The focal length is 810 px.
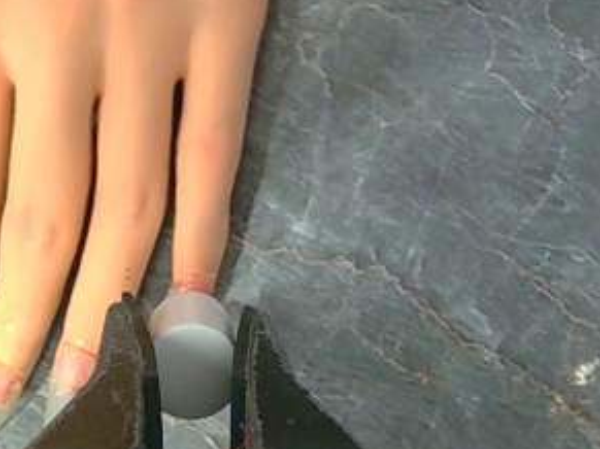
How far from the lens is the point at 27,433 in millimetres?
193

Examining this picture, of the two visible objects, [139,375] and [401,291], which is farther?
[401,291]

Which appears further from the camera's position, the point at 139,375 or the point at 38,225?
the point at 38,225

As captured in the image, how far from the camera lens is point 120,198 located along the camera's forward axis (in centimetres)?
16.8

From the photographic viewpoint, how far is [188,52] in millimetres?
162

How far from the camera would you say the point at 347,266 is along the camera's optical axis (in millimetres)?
175

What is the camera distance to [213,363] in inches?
4.95

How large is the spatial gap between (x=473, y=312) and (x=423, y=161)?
3.2 cm

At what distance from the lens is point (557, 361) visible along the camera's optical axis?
0.166 metres

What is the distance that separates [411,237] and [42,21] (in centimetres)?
8.7

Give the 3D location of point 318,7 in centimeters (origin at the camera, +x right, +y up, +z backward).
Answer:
(0.4, 4.7, -17.6)

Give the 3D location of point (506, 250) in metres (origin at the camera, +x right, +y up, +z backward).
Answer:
(0.041, -0.005, -0.168)

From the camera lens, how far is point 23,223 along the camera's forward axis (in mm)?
171

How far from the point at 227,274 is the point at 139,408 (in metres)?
0.084

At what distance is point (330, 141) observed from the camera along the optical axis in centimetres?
17.5

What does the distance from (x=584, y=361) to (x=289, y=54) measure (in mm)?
87

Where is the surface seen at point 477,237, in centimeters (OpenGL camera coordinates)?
(3.6, -0.3, -16.9)

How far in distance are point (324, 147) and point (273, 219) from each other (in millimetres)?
19

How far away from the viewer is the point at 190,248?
0.172 metres
